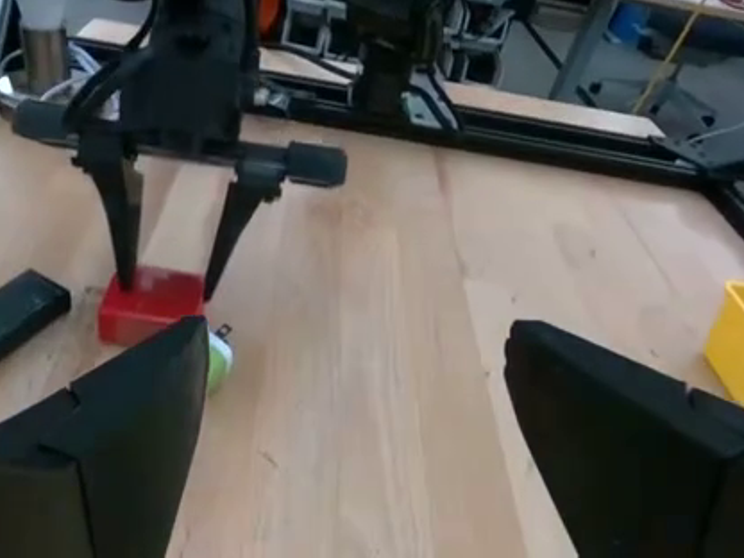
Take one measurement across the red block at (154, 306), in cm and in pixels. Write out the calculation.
Physical size ~ 5.8 cm
Edge pixels: (101, 306), (202, 306)
Apparent size = 202 - 101 = 101 px
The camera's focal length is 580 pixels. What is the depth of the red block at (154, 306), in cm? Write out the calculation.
Depth = focal length * physical size / apparent size = 580 * 5.8 / 101 = 33.3 cm
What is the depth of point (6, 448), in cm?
5.8
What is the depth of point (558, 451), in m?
0.09
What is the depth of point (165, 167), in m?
0.49
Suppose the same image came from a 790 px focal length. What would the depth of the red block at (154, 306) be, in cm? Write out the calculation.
Depth = focal length * physical size / apparent size = 790 * 5.8 / 101 = 45.4 cm
